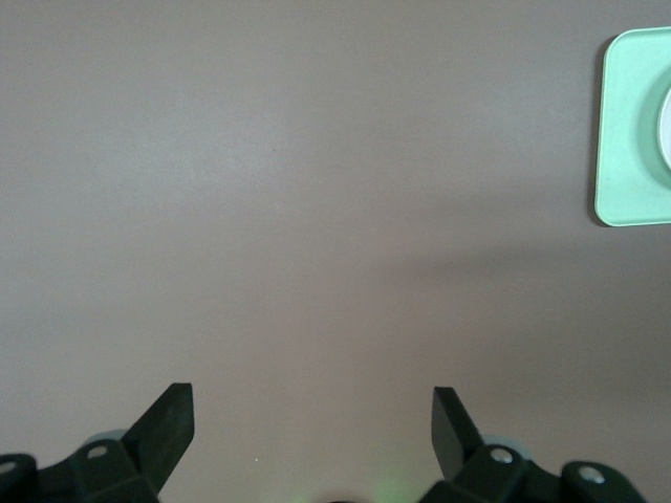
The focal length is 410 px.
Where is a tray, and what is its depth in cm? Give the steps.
Position in the image: (632, 196)
Endpoints: (632, 30), (632, 224)
Apparent size = 224 - 30 = 194 px
Real size ≈ 26.6 cm
Depth = focal length * real size / apparent size = 410 * 26.6 / 194 = 56.2 cm
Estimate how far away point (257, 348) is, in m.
0.639
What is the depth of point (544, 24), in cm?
54.9
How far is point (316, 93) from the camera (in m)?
0.568
